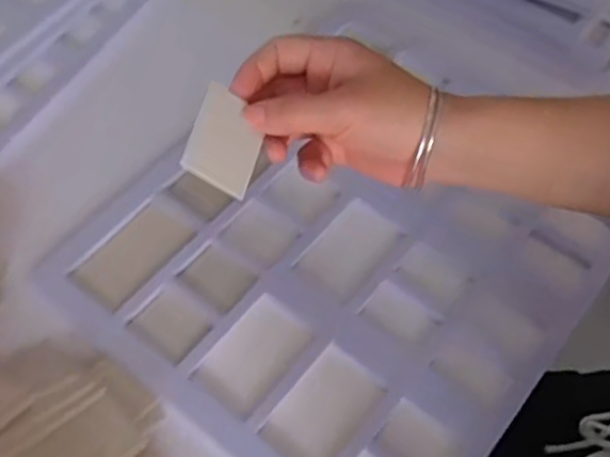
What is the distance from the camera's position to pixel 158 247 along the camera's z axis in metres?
0.57

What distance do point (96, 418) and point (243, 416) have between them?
4.06 inches

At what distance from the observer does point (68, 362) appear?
0.49 metres

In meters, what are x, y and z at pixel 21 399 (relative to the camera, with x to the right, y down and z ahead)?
(-0.196, 0.119, 0.468)

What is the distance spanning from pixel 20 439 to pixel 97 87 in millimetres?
363

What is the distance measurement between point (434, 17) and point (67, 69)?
36.6 centimetres

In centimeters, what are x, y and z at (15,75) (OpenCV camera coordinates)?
(-26.8, -14.2, 64.4)

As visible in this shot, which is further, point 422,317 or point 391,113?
point 422,317

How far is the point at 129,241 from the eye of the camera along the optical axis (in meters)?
0.56

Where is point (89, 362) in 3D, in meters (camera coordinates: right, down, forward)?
(-0.156, 0.097, 0.496)

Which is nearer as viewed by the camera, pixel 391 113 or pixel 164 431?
pixel 391 113

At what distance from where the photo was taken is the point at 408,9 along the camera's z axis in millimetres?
743

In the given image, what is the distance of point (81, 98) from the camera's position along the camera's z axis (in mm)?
669

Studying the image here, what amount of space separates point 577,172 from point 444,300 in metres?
0.20

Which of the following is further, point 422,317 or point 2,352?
point 422,317

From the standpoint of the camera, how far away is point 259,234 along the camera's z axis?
1.866 ft

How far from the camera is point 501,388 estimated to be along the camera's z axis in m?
0.54

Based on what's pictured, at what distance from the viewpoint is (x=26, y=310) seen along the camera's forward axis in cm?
51.8

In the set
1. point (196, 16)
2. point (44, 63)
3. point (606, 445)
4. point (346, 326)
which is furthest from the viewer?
point (196, 16)

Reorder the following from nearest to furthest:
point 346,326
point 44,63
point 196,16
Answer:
point 346,326 < point 44,63 < point 196,16

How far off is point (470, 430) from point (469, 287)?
0.12 meters

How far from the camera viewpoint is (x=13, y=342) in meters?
0.50

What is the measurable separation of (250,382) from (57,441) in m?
0.14
